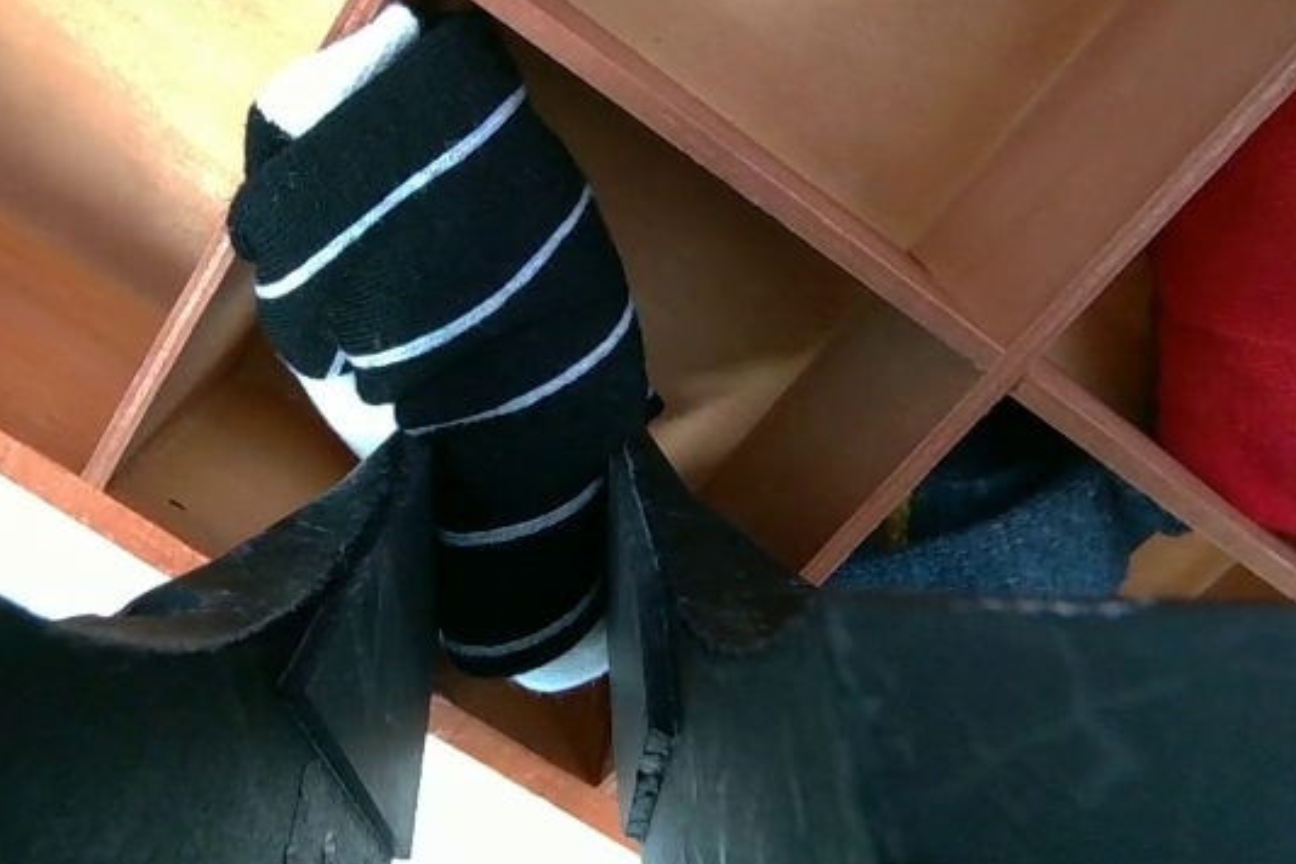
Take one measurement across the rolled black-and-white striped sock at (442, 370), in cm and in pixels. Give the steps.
True span ≈ 4.4 cm
Edge pixels: (338, 429), (621, 269)
Span in pixels = √((621 - 338)² + (429 - 269)²) = 325 px
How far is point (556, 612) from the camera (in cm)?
13.3
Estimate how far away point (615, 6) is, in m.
0.143
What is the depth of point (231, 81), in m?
0.153
